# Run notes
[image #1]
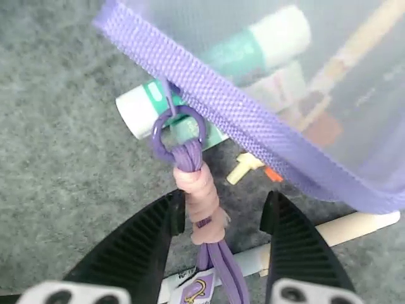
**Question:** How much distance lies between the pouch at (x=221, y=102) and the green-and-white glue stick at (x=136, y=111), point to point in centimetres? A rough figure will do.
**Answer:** ~4 cm

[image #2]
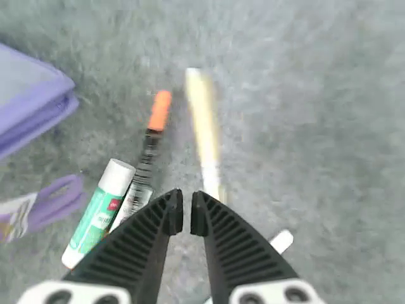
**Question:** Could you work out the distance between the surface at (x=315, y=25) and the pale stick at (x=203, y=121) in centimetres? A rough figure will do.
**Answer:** ~11 cm

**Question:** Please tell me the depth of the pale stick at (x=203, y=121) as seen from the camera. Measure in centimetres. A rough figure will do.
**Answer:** ~22 cm

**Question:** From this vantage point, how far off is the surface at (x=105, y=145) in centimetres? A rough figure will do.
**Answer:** ~21 cm

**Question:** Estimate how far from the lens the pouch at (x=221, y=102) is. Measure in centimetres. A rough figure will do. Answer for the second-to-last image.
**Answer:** ~9 cm

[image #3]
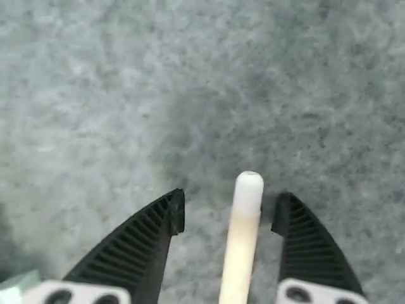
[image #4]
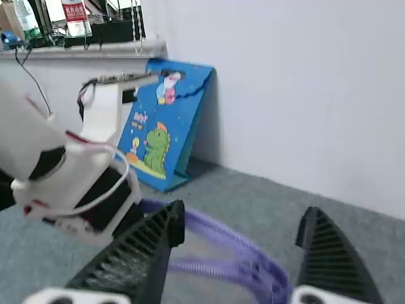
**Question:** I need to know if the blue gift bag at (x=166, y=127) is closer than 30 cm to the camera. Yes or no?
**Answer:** no

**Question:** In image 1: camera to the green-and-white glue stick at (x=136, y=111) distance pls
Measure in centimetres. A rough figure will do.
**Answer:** ~11 cm

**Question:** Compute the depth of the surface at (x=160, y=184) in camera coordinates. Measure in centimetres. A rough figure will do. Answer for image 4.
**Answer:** ~57 cm

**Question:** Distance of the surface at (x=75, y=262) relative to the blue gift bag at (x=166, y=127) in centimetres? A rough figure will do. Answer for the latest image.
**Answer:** ~29 cm

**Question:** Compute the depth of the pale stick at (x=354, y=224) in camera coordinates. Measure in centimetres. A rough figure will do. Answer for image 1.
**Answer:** ~15 cm

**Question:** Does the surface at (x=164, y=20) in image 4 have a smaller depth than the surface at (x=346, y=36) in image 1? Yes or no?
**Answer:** no

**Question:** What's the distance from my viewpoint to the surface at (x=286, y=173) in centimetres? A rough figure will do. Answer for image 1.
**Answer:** ~11 cm

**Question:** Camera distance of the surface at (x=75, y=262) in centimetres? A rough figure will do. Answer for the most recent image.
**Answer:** ~42 cm

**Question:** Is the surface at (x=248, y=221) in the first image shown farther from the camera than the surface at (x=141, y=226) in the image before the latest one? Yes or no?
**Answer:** yes

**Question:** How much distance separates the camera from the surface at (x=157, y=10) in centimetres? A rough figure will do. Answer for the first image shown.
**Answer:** ~12 cm

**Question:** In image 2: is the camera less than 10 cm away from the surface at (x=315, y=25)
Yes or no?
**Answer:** no

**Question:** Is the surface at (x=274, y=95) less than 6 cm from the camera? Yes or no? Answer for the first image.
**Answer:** no

